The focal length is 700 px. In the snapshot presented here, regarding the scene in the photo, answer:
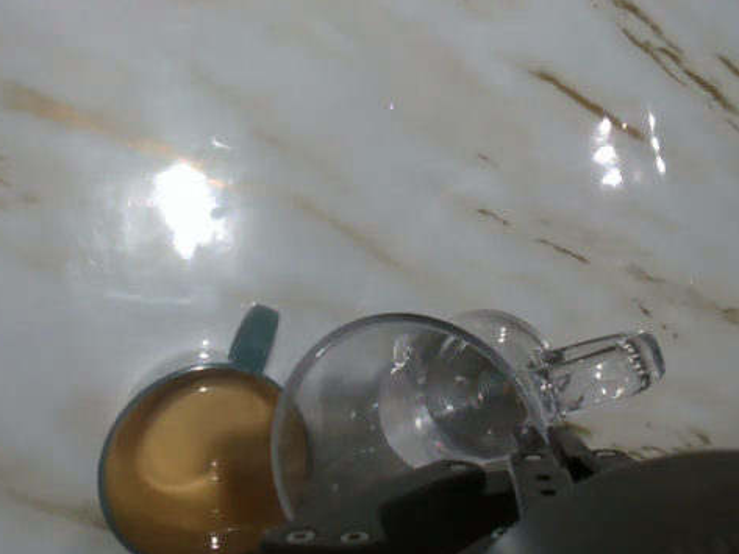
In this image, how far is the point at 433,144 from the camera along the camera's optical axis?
16.90 inches

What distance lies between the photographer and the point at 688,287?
18.23 inches

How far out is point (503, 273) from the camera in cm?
43.5

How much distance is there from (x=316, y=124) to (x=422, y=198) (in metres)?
0.08

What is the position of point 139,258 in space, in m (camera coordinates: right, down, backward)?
(-0.122, -0.010, -0.391)

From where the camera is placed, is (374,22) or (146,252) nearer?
(146,252)

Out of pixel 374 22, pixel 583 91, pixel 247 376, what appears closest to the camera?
pixel 247 376

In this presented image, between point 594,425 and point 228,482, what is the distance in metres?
0.23

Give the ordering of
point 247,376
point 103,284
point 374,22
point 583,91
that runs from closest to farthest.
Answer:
point 247,376 → point 103,284 → point 374,22 → point 583,91

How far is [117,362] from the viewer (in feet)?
1.26

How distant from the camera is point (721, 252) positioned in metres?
0.47

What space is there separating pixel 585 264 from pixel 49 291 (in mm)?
311

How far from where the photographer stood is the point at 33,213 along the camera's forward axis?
1.249ft

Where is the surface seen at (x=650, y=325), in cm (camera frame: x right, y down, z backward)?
(18.6, 3.2, -45.5)

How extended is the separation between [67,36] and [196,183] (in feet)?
0.32

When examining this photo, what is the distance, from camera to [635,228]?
0.46 meters

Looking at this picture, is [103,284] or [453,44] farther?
[453,44]

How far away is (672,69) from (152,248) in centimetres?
35.4

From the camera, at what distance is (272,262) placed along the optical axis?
1.329ft

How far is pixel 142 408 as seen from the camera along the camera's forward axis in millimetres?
298

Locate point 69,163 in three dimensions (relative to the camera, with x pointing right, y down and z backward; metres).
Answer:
(-0.156, -0.060, -0.386)

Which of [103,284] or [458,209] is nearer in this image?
[103,284]
